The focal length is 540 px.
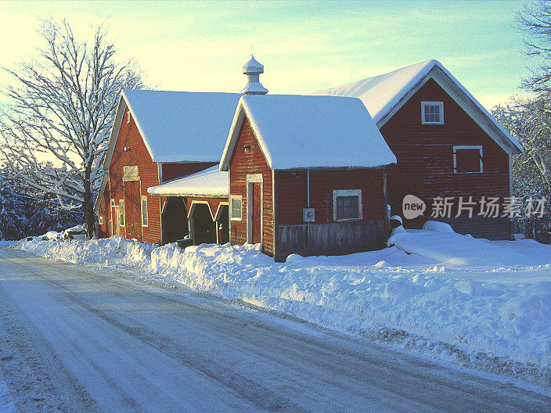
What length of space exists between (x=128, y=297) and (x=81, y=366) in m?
5.63

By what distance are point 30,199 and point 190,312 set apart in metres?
55.3

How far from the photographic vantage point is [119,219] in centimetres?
3397

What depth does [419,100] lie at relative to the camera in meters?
23.2

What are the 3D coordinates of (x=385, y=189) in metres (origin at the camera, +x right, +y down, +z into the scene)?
(3.87, -0.59, 19.11)

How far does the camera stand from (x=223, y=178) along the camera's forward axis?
23079 millimetres

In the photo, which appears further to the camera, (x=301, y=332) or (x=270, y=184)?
(x=270, y=184)

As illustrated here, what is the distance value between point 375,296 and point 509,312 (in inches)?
104

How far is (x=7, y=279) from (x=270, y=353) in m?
13.6

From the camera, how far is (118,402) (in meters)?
6.04

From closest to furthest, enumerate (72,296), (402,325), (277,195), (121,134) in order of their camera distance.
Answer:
(402,325), (72,296), (277,195), (121,134)

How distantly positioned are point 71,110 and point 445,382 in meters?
30.8

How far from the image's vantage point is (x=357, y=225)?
18.6 m

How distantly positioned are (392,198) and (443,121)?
413cm

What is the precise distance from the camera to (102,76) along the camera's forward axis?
3323 cm

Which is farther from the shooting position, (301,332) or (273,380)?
(301,332)

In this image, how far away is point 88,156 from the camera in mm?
33177

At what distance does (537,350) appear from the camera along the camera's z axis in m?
6.88

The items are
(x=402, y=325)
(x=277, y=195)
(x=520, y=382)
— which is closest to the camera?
(x=520, y=382)

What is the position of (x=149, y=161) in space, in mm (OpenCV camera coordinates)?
(-6663, -2372, 28322)

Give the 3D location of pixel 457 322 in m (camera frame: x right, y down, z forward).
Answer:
(2.75, 1.76, 8.24)

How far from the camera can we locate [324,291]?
11081mm

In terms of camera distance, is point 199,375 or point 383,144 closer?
point 199,375
